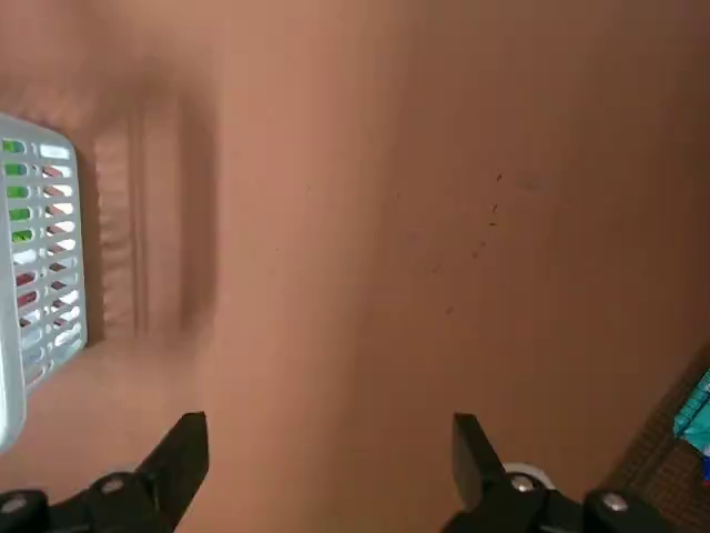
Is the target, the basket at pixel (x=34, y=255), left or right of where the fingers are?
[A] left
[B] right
A
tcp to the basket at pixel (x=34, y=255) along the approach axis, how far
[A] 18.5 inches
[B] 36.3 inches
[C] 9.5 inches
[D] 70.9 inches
C
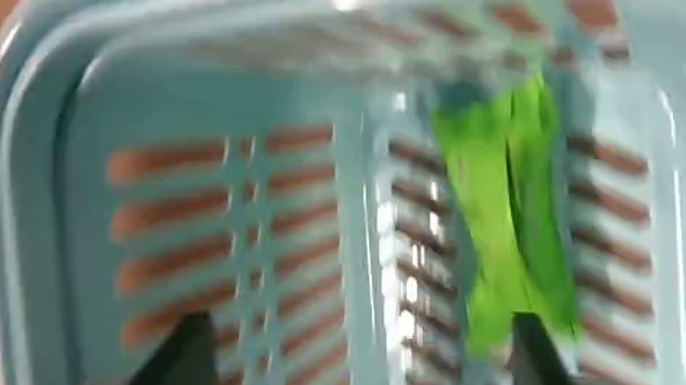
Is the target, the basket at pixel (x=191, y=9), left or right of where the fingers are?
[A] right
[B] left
B
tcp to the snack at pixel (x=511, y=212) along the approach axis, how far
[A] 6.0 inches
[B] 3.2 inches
B
